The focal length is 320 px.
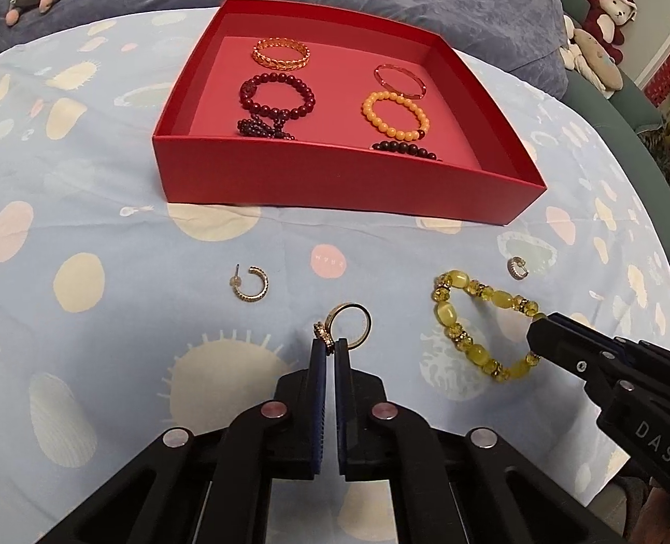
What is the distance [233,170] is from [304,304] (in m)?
0.075

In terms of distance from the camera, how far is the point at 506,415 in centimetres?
15.6

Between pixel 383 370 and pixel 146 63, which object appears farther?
pixel 146 63

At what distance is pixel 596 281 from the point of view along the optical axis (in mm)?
236

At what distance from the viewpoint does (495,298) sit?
18.0 centimetres

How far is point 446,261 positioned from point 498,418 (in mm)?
102

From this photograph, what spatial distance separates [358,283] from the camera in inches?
6.66

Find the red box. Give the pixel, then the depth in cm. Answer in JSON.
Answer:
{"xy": [345, 182], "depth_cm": 16.3}

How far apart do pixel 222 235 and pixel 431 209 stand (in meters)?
0.127

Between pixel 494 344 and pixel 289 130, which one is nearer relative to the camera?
pixel 494 344

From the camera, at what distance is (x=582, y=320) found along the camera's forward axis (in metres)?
0.207

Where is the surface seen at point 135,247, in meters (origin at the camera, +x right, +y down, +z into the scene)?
(-0.105, -0.012, 0.144)

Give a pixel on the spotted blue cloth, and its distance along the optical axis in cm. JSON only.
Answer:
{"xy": [86, 218], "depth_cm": 14.1}

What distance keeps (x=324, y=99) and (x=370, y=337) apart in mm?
193

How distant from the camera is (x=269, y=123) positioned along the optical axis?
0.207m

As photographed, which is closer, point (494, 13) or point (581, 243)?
point (581, 243)

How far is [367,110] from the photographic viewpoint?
0.234 metres

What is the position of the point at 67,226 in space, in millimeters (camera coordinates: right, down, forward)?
(-156, -25, 136)

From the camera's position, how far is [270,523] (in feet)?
0.351
